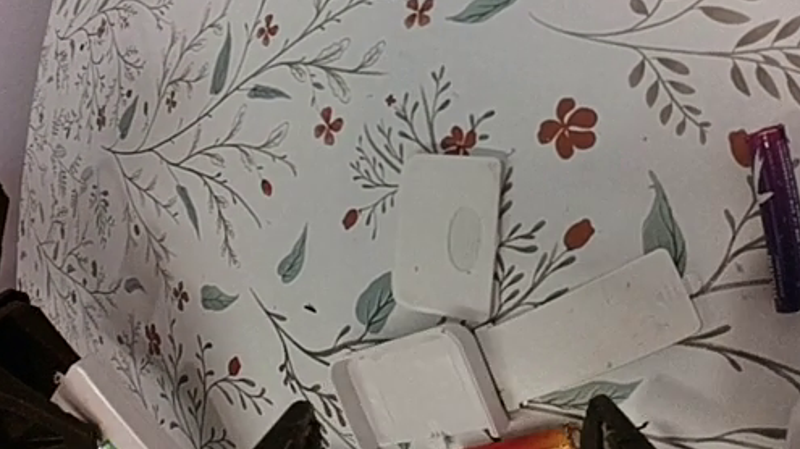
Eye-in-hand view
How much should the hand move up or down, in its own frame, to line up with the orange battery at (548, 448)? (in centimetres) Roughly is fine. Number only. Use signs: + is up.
-4
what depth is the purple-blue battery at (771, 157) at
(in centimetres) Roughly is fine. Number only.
11
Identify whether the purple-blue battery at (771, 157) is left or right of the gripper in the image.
right
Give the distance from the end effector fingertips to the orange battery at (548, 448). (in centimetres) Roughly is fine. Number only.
6
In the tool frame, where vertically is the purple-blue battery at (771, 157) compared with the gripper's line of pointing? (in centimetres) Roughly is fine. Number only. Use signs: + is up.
4
